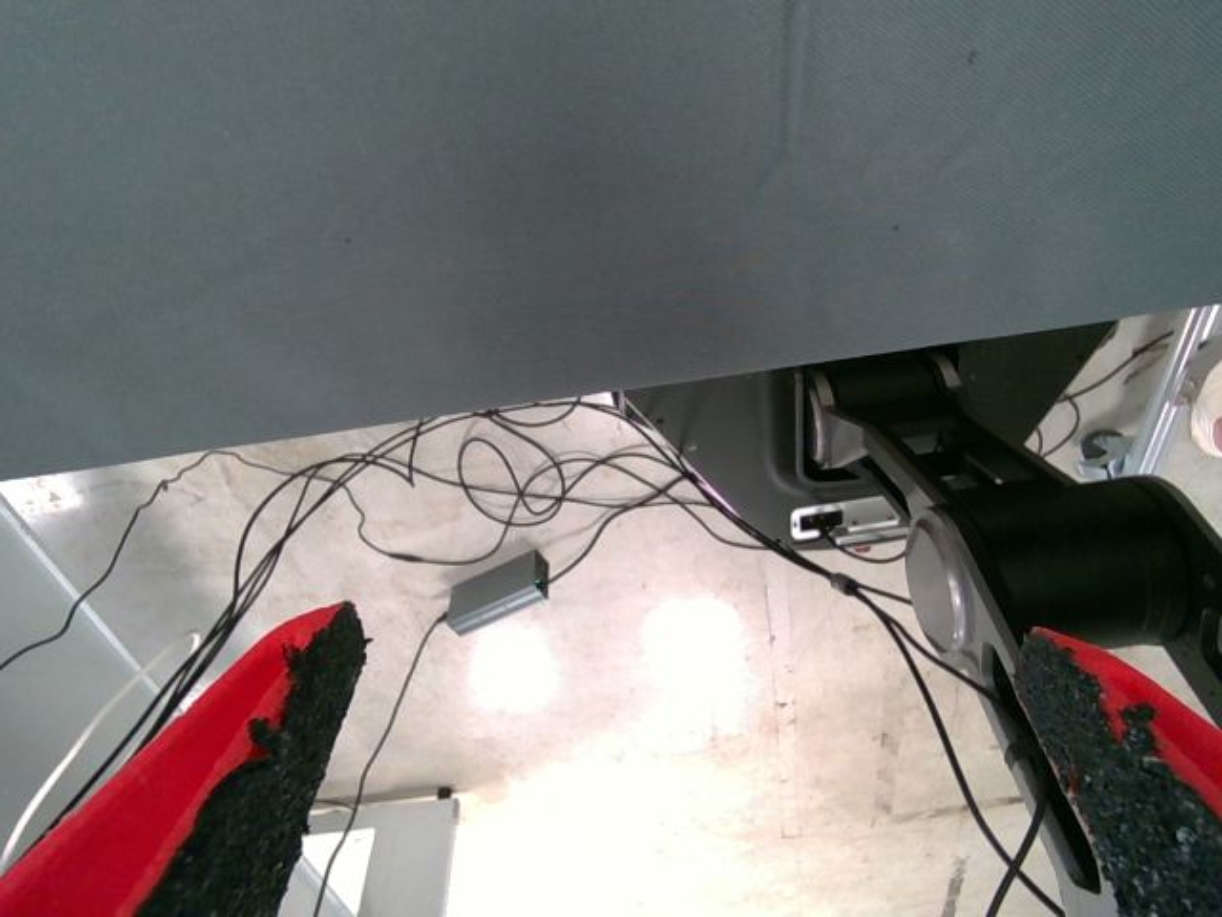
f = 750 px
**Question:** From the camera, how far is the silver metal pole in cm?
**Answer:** 118.5 centimeters

